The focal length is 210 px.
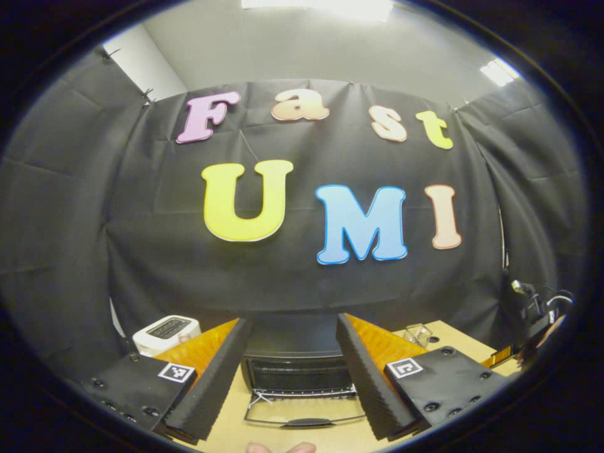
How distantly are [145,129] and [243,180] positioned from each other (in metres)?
0.727

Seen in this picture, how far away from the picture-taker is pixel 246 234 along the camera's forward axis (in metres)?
0.694

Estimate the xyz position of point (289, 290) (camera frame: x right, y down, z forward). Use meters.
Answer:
(-0.044, 0.264, 0.696)

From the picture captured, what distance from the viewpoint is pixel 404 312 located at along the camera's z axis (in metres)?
0.699

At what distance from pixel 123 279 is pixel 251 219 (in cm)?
69.8

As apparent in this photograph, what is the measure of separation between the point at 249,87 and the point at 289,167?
1.996ft

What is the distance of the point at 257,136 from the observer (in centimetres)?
75.3

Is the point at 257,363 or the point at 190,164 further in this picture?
the point at 190,164

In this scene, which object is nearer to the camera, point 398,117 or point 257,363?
point 257,363

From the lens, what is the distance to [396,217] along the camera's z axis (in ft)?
2.430

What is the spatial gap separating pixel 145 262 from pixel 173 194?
355 millimetres

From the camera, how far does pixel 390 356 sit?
0.249ft

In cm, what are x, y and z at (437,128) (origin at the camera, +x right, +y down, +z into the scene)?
(75.4, -60.7, 78.3)

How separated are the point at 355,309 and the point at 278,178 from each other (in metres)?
0.638

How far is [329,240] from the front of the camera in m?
0.720

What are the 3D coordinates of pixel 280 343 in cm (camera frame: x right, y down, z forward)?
(-4.3, 30.4, 38.8)

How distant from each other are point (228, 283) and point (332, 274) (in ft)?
1.265

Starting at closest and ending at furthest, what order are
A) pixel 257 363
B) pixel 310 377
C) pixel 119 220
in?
pixel 257 363, pixel 310 377, pixel 119 220

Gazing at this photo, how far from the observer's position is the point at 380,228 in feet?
2.416

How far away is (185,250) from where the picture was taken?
67.7 centimetres

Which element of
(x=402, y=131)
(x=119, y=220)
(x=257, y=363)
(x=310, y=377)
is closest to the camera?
(x=257, y=363)

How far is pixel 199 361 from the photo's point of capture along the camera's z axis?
0.239 ft

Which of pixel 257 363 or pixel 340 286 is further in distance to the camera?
pixel 340 286
